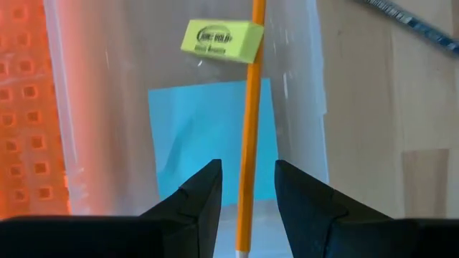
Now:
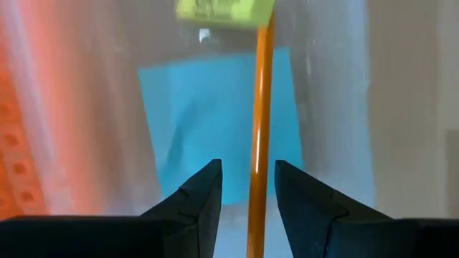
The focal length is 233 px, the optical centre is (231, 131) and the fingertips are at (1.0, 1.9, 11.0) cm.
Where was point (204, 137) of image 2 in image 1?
[198, 148]
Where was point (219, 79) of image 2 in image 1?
[213, 102]
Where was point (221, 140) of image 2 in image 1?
[212, 149]
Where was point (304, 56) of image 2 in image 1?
[282, 84]
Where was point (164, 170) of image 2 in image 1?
[162, 176]
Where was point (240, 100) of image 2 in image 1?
[230, 118]
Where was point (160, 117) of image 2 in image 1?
[163, 130]
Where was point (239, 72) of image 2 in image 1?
[230, 96]
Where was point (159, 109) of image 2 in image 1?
[163, 123]
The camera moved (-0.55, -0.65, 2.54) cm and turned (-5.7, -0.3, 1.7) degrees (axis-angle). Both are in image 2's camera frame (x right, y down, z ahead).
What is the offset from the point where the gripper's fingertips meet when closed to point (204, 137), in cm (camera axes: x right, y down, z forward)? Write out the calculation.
Match in image 1: (198, 148)
Lens distortion: small
Corrected for the turn = (198, 148) rotated by (5.7, 0.3, -1.7) degrees = (199, 126)
Disparity in y = 126 - 137 = -11 px
Pixels from centre = 126 - 131 = -5 px
Depth = (focal length · move down - pixels from centre · move ahead) / disparity = (233 · (-0.65) - (-5) · 2.54) / (-11) = (-151.45 - (-12.7)) / (-11) = -138.75 / (-11) = 12.6 cm
Right of the camera = (x - centre x) · depth / focal length = (204 - 231) · 12.6 / 233 = -1.5 cm
Down from the camera = (y - centre y) · depth / focal length = (137 - 131) · 12.6 / 233 = 0.3 cm
Offset = (right, down, depth) - fingertips = (-1.5, 0.3, 12.6) - (1.0, 1.9, 11.0) = (-2.5, -1.6, 1.6) cm
If I closed now, would that point be between the fingertips? no
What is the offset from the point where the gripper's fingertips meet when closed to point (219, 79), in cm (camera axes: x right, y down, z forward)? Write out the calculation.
Match in image 1: (213, 102)
Lens distortion: small
Corrected for the turn = (213, 102) rotated by (5.7, 0.3, -1.7) degrees = (213, 79)
Disparity in x = 213 - 219 = -6 px, too small to triangulate
Depth by eye ≈ 11.4 cm
Right of the camera = (x - centre x) · depth / focal length = (219 - 231) · 11.4 / 233 = -0.6 cm
Down from the camera = (y - centre y) · depth / focal length = (79 - 131) · 11.4 / 233 = -2.5 cm
Offset = (right, down, depth) - fingertips = (-0.6, -2.5, 11.4) - (1.0, 1.9, 11.0) = (-1.6, -4.4, 0.4) cm
If I closed now, would that point be between the fingertips? no
